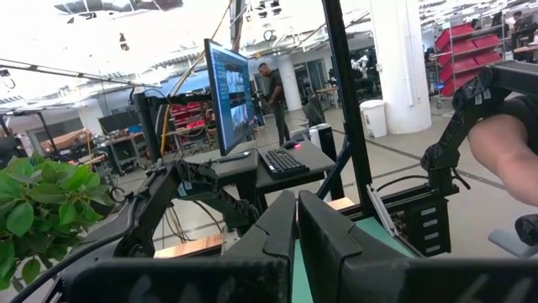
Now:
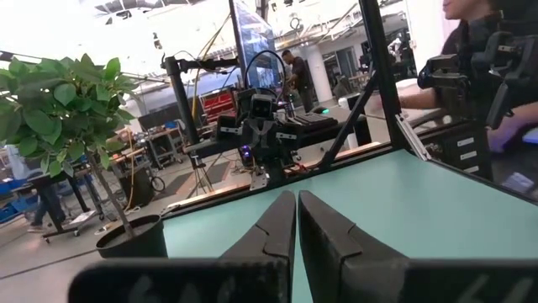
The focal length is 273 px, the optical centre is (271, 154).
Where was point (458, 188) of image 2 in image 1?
hidden
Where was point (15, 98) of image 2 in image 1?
out of view
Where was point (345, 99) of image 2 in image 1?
[316, 131]
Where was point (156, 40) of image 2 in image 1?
[123, 43]
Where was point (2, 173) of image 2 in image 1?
out of view
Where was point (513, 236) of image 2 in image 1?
out of view
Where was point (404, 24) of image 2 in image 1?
[371, 43]
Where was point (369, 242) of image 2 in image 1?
on the gripper
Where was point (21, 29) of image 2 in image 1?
out of view
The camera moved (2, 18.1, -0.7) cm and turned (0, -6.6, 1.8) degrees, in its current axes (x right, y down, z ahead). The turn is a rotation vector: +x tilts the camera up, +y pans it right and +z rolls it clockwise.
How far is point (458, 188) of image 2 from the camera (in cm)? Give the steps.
Same point in image 1: hidden, so can't triangulate
Depth ~ 49.2 cm
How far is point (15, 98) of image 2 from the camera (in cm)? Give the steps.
Same point in image 1: out of view, so can't triangulate
Depth ~ 36.2 cm
